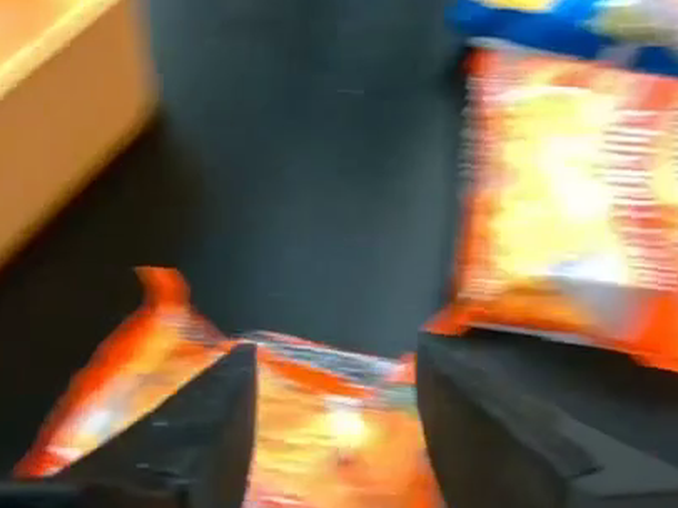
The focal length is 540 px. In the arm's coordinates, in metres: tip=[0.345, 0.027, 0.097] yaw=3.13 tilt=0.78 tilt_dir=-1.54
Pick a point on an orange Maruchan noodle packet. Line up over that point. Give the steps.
Orange Maruchan noodle packet: at (627, 253)
Going straight down, the gripper lands at: (330, 425)
Gap right in the image ≈ 0.099 m
Gap up in the image ≈ 0.052 m
Image right, in the arm's axes = (cos(yaw), sin(yaw)) = (cos(3.13), sin(3.13)) = (-1.000, 0.012)
Image up, in the arm's axes = (-sin(yaw), cos(yaw)) = (-0.012, -1.000)
Move = gap right × image right + gap up × image up = 0.099 × (-1.000, 0.012) + 0.052 × (-0.012, -1.000) = (-0.100, -0.051) m
New position = tip + move = (0.345, 0.027) + (-0.100, -0.051) = (0.245, -0.024) m
Length of the move = √((-0.100)² + (-0.051)²) = 0.112 m
Lined up to begin with (within 0.02 m)? 0.112 ≥ 0.02, so no
